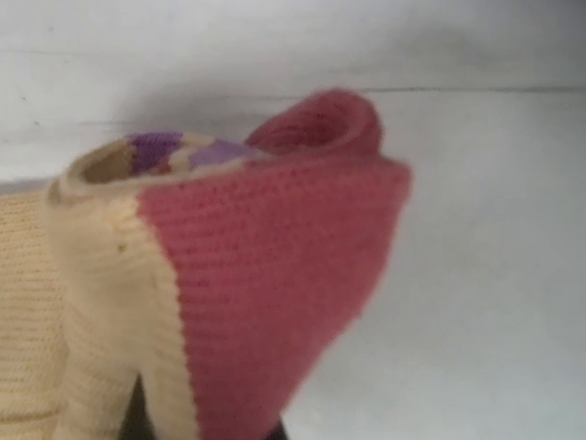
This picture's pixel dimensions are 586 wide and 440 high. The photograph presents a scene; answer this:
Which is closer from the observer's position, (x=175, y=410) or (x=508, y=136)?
(x=175, y=410)

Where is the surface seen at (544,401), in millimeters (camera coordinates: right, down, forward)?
(58, 38, 139)

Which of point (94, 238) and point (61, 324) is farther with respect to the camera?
point (61, 324)

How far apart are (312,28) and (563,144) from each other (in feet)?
0.208

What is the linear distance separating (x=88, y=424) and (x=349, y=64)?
0.091 m

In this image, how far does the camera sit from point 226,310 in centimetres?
6.7

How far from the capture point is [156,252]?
6.7 centimetres

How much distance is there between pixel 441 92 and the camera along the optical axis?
0.117 m

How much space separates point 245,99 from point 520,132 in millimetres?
64

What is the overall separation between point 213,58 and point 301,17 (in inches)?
0.86

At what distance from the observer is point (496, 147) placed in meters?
0.122

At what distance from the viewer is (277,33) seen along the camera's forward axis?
10.6 centimetres

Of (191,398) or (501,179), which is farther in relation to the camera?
(501,179)

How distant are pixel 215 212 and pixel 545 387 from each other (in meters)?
0.107

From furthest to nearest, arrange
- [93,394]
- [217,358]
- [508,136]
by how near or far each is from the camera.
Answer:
[508,136] → [93,394] → [217,358]

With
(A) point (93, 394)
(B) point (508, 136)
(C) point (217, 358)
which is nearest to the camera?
(C) point (217, 358)

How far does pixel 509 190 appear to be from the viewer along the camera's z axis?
0.125 m

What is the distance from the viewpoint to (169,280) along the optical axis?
0.068 m

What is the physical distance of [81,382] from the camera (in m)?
0.101

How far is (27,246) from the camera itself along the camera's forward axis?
0.338 ft

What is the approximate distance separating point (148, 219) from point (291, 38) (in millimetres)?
61

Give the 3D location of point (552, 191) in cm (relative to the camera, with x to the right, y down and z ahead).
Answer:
(5.8, -0.8, 12.7)

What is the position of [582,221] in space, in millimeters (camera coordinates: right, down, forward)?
(65, -1, 130)
